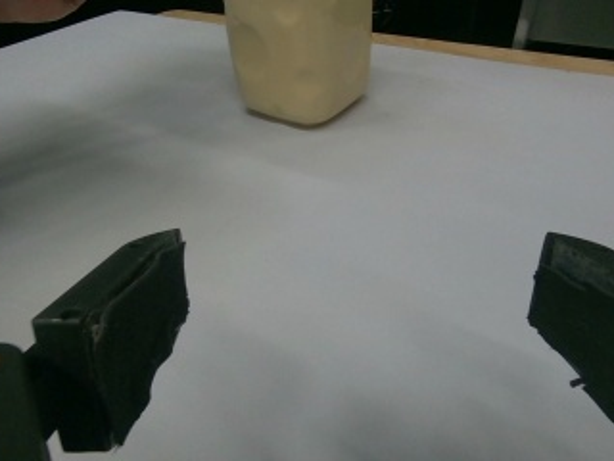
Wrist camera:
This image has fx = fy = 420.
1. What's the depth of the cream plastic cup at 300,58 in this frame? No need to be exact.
Measured from the camera, the cream plastic cup at 300,58 is 10 inches away.
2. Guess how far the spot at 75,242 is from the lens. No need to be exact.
The spot at 75,242 lies at roughly 9 inches from the camera.
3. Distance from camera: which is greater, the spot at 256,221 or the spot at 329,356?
As for the spot at 256,221 and the spot at 329,356, the farther away is the spot at 256,221.
